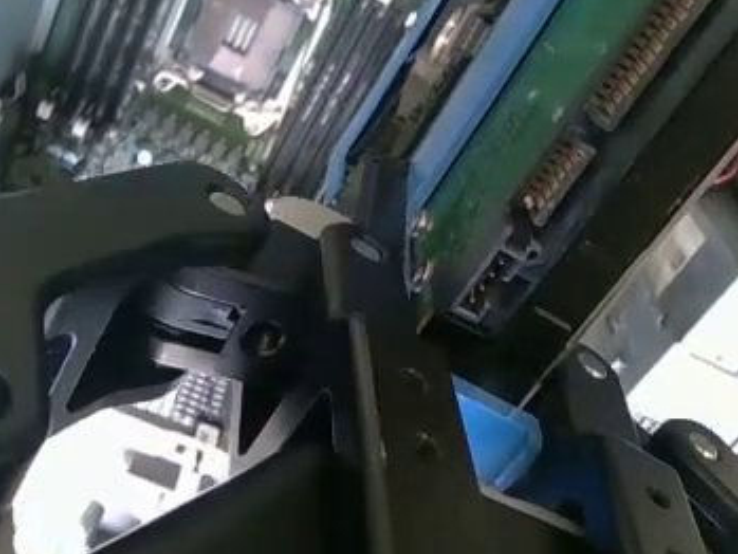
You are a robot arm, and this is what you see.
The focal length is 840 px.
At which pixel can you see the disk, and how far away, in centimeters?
586,98, 11.0 cm
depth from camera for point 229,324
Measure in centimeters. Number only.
11.0
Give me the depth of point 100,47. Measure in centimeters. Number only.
48.7
